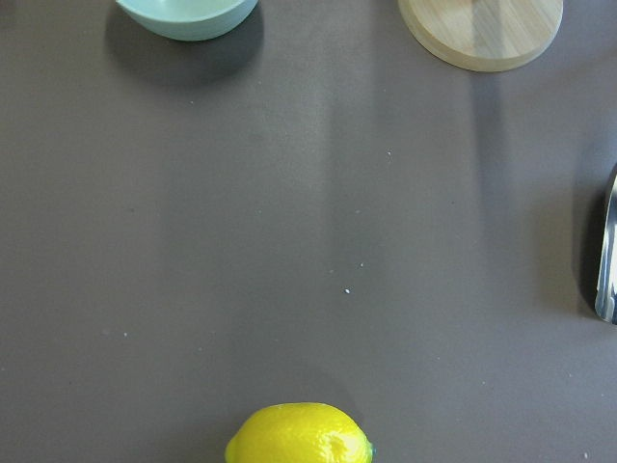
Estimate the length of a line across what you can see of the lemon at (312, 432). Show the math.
Actual size ≈ 7.9 cm
Edge pixels: (237, 432), (362, 432)
Apparent size = 362 - 237 = 125 px
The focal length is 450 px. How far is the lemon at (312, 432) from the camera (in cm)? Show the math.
Depth = focal length · actual size / apparent size = 450 · 7.9 / 125 = 28.4 cm
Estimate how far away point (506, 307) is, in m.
0.346
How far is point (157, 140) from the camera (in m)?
0.364
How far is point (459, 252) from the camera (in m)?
0.354
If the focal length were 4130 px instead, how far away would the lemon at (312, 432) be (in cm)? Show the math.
Depth = focal length · actual size / apparent size = 4130 · 7.9 / 125 = 261.0 cm
